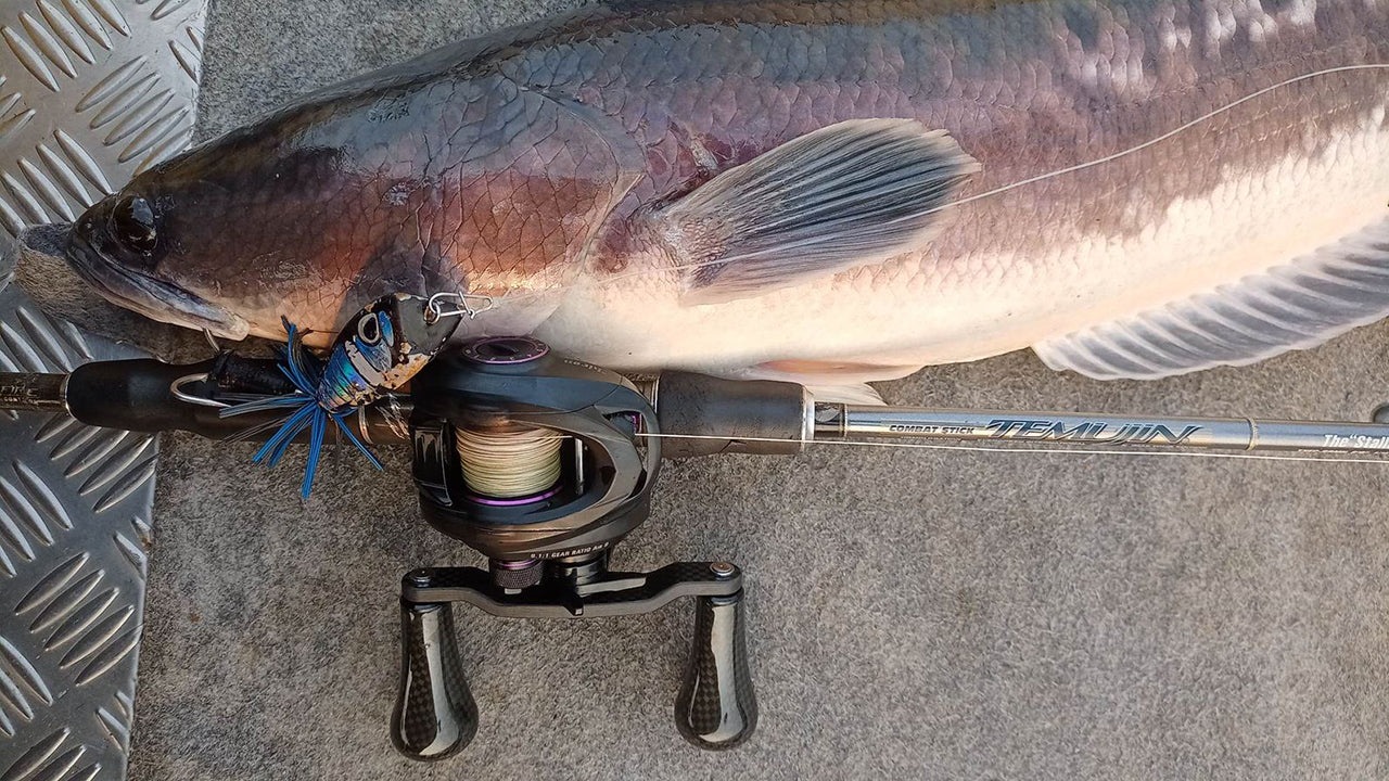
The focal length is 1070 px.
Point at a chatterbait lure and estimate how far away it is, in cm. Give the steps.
Position in the image: (351, 371)
Edge pixels: (256, 455), (440, 302)
Apparent span = √((440 − 256)² + (455 − 302)²) = 239 px
Actual span ≈ 6.5 cm
Depth = focal length × actual span ÷ apparent span = 1070 × 6.5 ÷ 239 = 29.1 cm
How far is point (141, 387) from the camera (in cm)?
32.8
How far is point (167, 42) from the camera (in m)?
0.411
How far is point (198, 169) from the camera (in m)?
0.309
